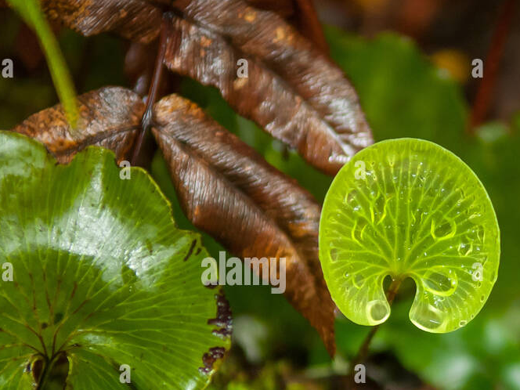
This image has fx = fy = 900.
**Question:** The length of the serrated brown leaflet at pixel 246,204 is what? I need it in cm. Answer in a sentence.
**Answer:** The longest side of the serrated brown leaflet at pixel 246,204 is approximately 5cm.

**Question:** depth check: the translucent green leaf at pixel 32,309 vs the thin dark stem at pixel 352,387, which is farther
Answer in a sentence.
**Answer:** In terms of distance to the camera, between the translucent green leaf at pixel 32,309 and the thin dark stem at pixel 352,387 the larger belongs to the thin dark stem.

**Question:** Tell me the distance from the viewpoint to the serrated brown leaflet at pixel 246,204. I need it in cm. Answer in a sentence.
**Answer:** The camera is separated from the serrated brown leaflet at pixel 246,204 by 14cm.

